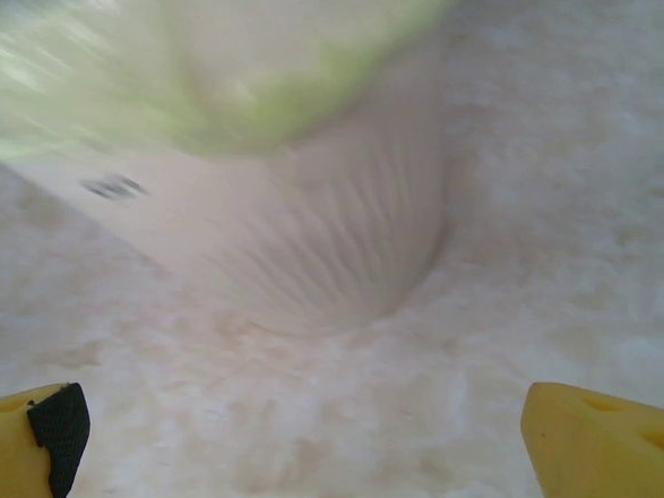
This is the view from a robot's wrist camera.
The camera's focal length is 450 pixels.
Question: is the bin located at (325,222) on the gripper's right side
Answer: yes

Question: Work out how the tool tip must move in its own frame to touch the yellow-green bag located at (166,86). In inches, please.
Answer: It's 1.5 inches to the left, 2.2 inches up and 2.3 inches forward in the gripper's frame.

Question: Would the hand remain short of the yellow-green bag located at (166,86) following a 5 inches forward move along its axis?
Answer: no

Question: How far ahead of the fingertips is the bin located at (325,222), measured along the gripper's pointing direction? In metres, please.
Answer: Roughly 0.127 metres.

